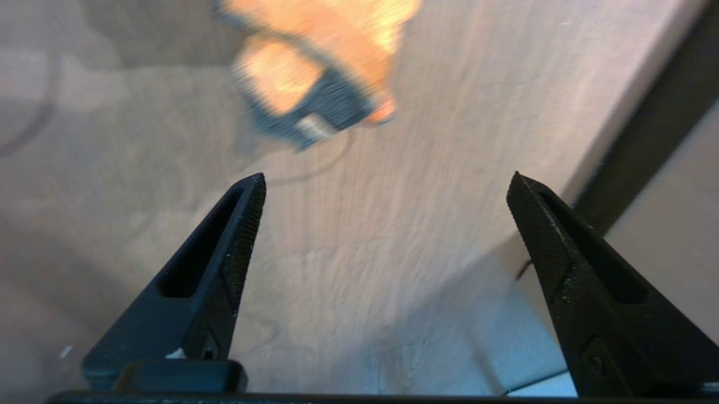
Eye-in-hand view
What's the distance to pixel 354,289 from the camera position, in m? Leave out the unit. 0.46
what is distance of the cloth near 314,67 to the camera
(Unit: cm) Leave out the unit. 21
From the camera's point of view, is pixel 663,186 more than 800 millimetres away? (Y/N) N
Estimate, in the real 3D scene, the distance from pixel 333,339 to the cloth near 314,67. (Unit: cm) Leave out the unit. 43
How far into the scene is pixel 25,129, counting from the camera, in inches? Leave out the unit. 9
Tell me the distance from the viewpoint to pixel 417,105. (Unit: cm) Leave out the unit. 29
